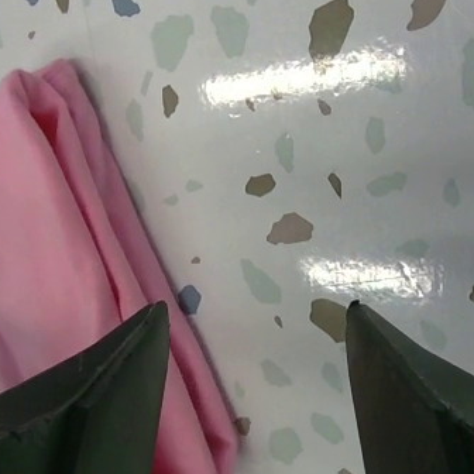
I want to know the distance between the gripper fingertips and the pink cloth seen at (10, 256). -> Approx. 16.1 cm
